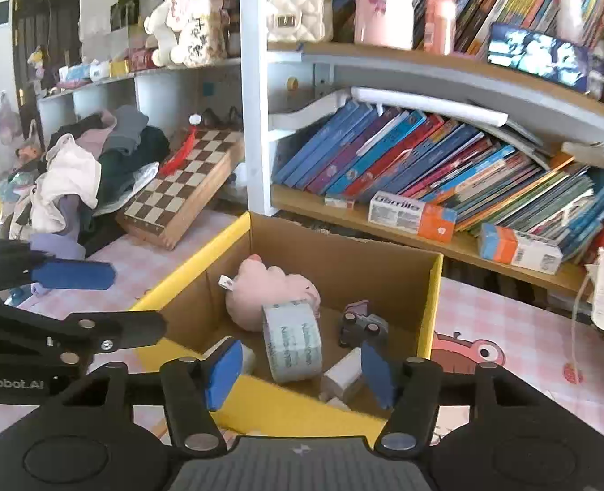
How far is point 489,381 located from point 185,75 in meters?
0.995

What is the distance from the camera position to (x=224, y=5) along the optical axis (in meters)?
0.520

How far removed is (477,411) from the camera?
0.198ft

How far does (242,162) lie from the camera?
661 mm

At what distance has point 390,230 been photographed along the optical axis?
0.533 m

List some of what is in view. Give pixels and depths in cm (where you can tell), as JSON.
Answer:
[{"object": "pink plush toy", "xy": [275, 294]}, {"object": "white foam block", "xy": [246, 354]}, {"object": "white charger", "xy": [343, 372], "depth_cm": 29.3}, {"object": "small grey toy car", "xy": [362, 328], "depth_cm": 34.9}]

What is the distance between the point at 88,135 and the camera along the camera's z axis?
0.586 m

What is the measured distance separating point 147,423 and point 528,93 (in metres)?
0.673

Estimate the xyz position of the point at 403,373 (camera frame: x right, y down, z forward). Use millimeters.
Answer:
(29, 36, 88)

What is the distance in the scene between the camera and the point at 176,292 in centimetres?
30.1

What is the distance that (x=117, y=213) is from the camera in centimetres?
57.1

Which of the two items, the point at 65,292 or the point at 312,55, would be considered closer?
the point at 65,292

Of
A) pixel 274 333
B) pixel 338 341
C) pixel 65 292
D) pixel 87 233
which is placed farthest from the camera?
pixel 87 233

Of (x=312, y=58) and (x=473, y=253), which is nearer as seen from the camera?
(x=473, y=253)

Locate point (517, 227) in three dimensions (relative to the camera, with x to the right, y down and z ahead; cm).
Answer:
(36.1, -3.5, 47.7)

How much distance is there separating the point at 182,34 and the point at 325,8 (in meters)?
0.246

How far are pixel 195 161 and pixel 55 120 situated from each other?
3.366 feet

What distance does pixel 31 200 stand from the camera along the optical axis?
52.8 cm
